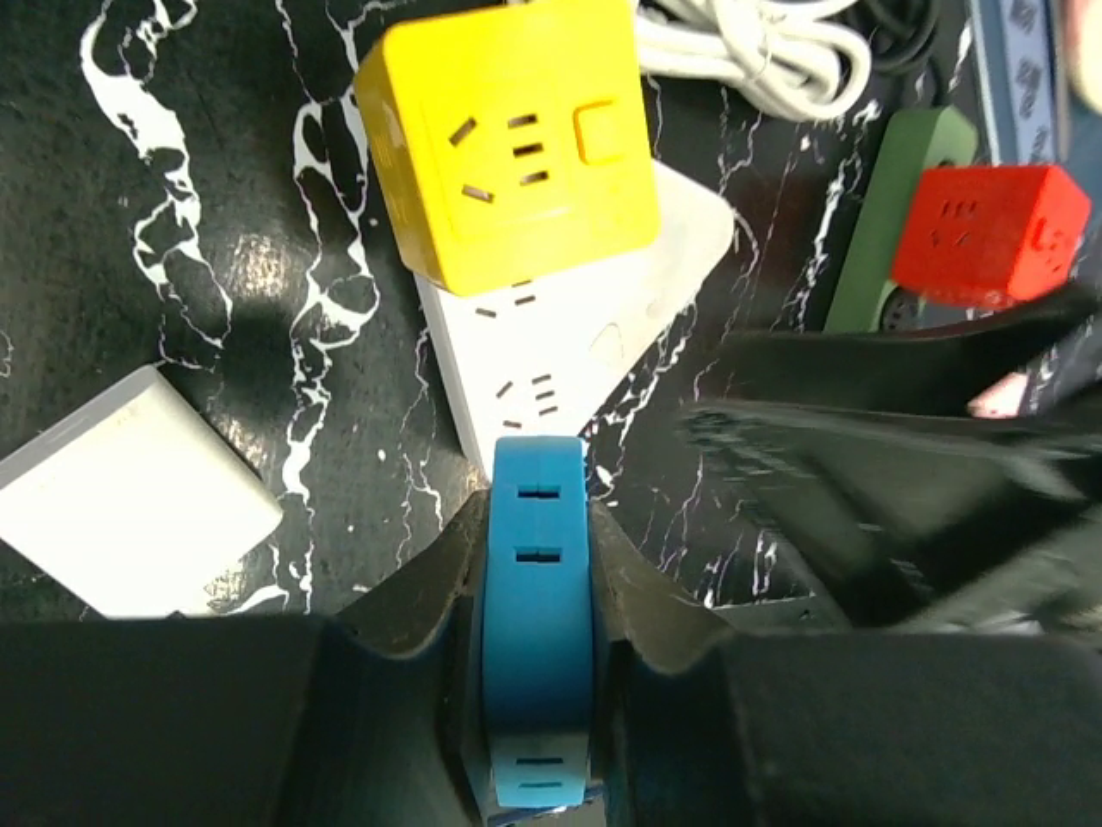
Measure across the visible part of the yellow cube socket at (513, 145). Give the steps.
Actual size ≈ 6.8 cm
Edges: (378, 169), (644, 123)
Size in the image = √((644 − 378)² + (169 − 123)²) = 270 px
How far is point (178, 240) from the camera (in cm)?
19.8
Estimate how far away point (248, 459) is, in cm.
22.5
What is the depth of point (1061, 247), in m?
0.322
